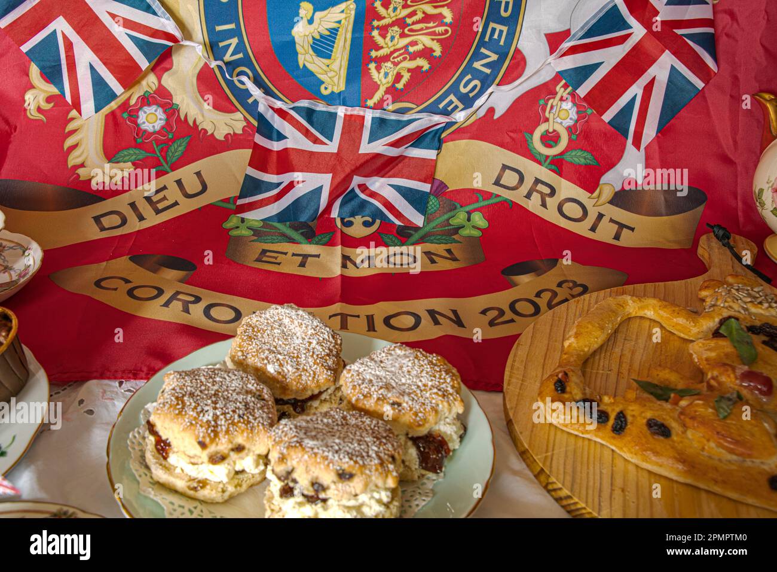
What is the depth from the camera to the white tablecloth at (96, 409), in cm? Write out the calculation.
Opposite edges: (10, 472), (532, 475)
Real size across the line of sight: about 32.2 cm
Apparent size = sqrt((532 - 10)^2 + (475 - 472)^2) = 522 px
Focal length: about 630 px
Distance = focal length * real size / apparent size = 630 * 32.2 / 522 = 38.9 cm
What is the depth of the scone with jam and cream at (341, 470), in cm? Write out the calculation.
Opposite edges: (267, 465), (403, 465)
Real size across the line of sight: about 6.8 cm
Apparent size = 403 - 267 = 136 px
Distance = focal length * real size / apparent size = 630 * 6.8 / 136 = 31.5 cm
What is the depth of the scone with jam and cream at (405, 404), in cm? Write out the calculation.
Opposite edges: (403, 344), (404, 472)
Real size across the line of sight: about 7.5 cm
Apparent size = sqrt((404 - 403)^2 + (472 - 344)^2) = 128 px
Distance = focal length * real size / apparent size = 630 * 7.5 / 128 = 36.9 cm
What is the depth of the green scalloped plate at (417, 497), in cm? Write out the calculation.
Opposite edges: (108, 436), (493, 434)
Real size across the line of sight: about 21.4 cm
Apparent size = sqrt((493 - 108)^2 + (436 - 434)^2) = 385 px
Distance = focal length * real size / apparent size = 630 * 21.4 / 385 = 35.0 cm
